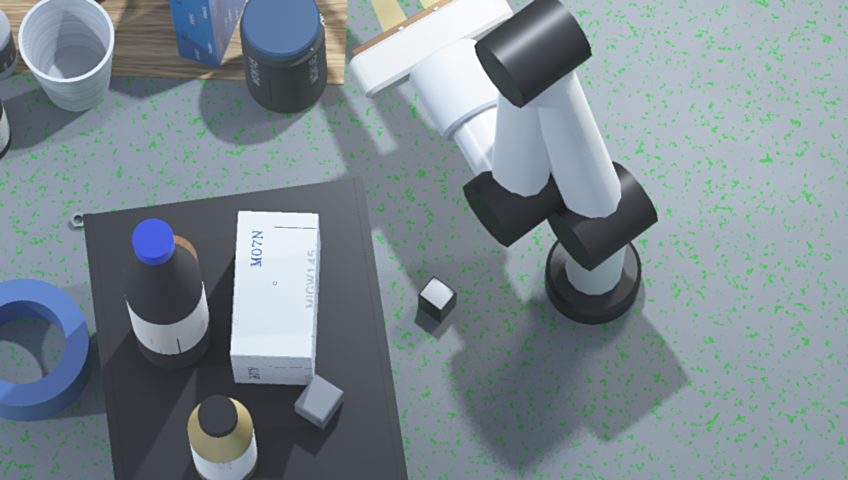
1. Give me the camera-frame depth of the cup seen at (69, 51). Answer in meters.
3.12 meters
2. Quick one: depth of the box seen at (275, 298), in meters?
2.69 meters
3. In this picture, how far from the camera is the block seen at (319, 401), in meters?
2.71 meters
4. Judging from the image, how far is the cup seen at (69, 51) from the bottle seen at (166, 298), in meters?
0.57 meters
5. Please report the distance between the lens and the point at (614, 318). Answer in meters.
3.04 meters
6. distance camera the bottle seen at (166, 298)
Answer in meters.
2.60 meters
